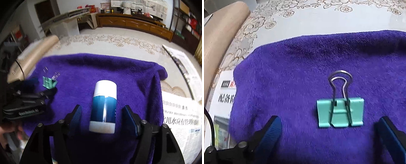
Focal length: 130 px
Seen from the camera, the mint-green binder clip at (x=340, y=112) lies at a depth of 0.109 m.
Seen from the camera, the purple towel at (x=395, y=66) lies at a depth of 0.130 m.
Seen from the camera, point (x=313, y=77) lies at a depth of 0.144 m.
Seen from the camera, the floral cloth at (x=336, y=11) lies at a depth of 0.218 m.
